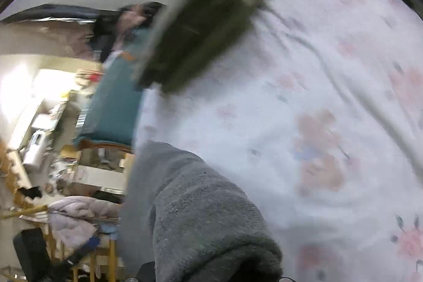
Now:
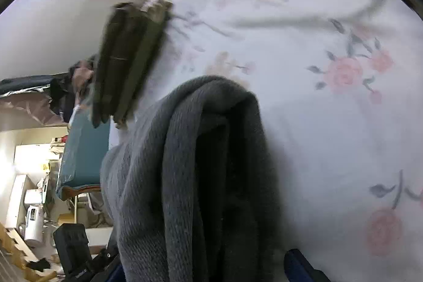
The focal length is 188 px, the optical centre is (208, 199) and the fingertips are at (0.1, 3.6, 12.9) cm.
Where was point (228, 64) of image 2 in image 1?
[332, 133]
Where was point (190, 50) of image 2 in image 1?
[286, 71]
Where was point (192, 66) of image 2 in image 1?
[283, 95]
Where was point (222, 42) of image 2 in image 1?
[333, 99]
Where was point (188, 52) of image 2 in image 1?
[281, 72]
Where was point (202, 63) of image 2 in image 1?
[298, 102]
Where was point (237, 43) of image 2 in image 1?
[351, 119]
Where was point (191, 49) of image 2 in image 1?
[288, 72]
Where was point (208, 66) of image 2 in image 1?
[305, 113]
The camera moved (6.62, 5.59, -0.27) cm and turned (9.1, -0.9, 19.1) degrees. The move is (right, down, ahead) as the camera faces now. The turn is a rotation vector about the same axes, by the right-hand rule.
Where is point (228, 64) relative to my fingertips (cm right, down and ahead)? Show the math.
Match in image 1: (332, 133)
Lens distortion: too large to triangulate
Depth ≈ 13.2 cm
Right of the camera ≈ 1.8 cm
Down from the camera ≈ -11.8 cm
From the fingertips = (right, down, depth) − fingertips = (1.8, -11.8, 13.2) − (0.1, 3.6, 12.9) = (1.7, -15.4, 0.3) cm
Between the fingers? no
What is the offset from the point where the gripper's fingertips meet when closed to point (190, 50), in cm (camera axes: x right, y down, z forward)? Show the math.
Match in image 1: (286, 71)
Lens distortion: too large to triangulate
Depth ≈ 18.7 cm
Right of the camera ≈ -2.4 cm
Down from the camera ≈ -19.5 cm
From the fingertips = (right, down, depth) − fingertips = (-2.4, -19.5, 18.7) − (0.1, 3.6, 12.9) = (-2.5, -23.1, 5.8) cm
Between the fingers? no
